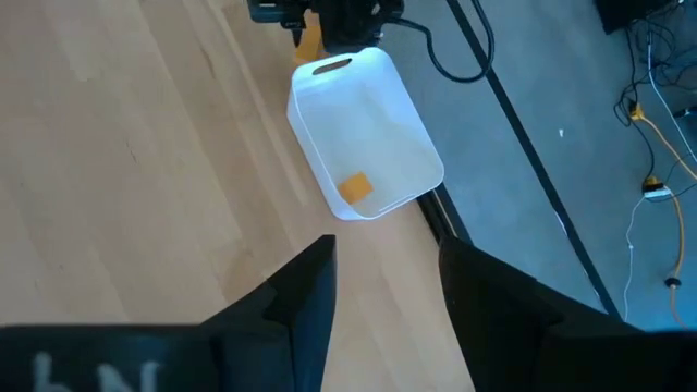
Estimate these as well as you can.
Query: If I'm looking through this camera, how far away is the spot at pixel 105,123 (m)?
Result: 0.397 m
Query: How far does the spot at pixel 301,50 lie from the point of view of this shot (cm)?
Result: 45.9 cm
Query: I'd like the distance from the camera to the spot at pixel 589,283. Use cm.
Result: 171.7 cm
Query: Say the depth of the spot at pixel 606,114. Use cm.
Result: 197.1 cm
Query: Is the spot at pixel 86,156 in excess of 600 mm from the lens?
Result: Nope
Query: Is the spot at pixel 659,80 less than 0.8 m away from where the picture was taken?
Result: Nope
